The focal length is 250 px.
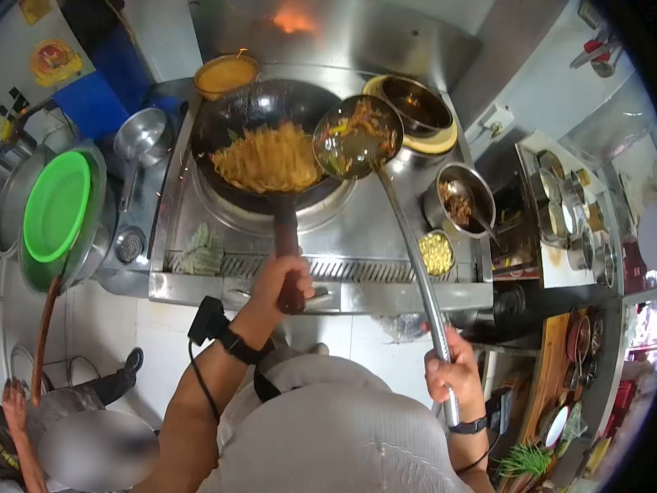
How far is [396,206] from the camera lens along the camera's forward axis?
1.058 ft

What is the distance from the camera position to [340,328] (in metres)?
1.245

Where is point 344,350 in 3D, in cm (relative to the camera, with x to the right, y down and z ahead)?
(9.5, 52.8, 122.1)

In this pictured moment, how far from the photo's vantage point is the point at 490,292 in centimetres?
59.6

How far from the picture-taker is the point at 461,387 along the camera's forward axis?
0.236 metres

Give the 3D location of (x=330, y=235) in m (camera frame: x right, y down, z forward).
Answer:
(0.006, -0.025, 0.581)

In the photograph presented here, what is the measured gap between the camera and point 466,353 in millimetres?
261

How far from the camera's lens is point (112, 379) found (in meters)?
0.823

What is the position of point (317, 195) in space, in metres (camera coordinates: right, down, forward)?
(-0.024, -0.114, 0.558)

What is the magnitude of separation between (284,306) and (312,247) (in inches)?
10.04

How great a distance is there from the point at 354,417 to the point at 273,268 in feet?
0.694

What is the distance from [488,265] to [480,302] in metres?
0.113

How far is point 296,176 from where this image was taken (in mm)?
469

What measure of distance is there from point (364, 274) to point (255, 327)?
32.4cm

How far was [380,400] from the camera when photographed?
240mm

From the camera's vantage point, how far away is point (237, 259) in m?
0.543
